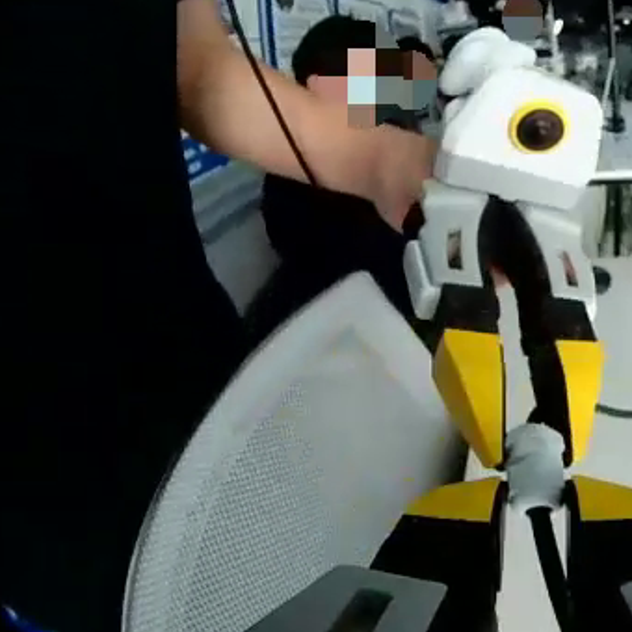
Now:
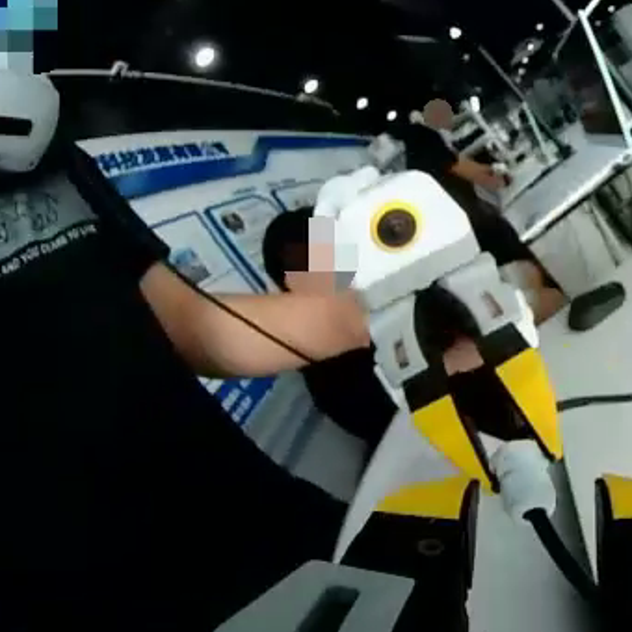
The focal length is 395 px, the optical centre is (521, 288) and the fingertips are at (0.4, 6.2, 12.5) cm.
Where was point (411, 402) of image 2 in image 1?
[447, 312]
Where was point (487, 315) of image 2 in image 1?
[562, 277]
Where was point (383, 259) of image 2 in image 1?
[500, 146]
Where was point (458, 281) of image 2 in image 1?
[541, 220]
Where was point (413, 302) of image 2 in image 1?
[484, 203]
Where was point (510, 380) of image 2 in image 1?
[568, 362]
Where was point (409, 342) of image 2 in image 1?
[468, 244]
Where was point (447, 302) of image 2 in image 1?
[521, 231]
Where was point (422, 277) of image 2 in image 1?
[510, 188]
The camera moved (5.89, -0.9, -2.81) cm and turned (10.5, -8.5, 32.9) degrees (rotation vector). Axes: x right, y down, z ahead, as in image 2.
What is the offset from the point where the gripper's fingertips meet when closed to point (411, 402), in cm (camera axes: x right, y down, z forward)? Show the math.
Same point in image 1: (447, 312)
Lens distortion: small
With the camera's turn undone = (447, 312) rotated by (-10.5, 8.5, -32.9) degrees = (548, 403)
Disparity in x = 548 − 411 = 137 px
Pixels from centre = 548 − 521 = 27 px
Depth = (focal length × move right − pixels from centre × move ahead) / disparity = (395 × 5.89 − 27 × (-2.81)) / 137 = (2326.55 − (-75.87)) / 137 = 2402.42 / 137 = 17.5 cm
Right of the camera ≈ -5.2 cm
Down from the camera ≈ 5.4 cm
Offset = (right, down, depth) − fingertips = (-5.2, 5.4, 17.5) − (0.4, 6.2, 12.5) = (-5.6, -0.8, 5.0) cm
Is that point where the fingertips would close? no
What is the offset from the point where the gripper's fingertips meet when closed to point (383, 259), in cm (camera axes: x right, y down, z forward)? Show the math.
Same point in image 1: (500, 146)
Lens distortion: small
With the camera's turn undone = (500, 146) rotated by (-10.5, 8.5, -32.9) degrees = (505, 237)
Disparity in x = 505 − 383 = 122 px
Pixels from centre = 505 − 521 = -16 px
Depth = (focal length × move right − pixels from centre × move ahead) / disparity = (395 × 5.89 − (-16) × (-2.81)) / 122 = (2326.55 − 44.96) / 122 = 2281.59 / 122 = 18.7 cm
Right of the camera ≈ -6.8 cm
Down from the camera ≈ -1.5 cm
Offset = (right, down, depth) − fingertips = (-6.8, -1.5, 18.7) − (0.4, 6.2, 12.5) = (-7.2, -7.7, 6.2) cm
Is that point where the fingertips would close? no
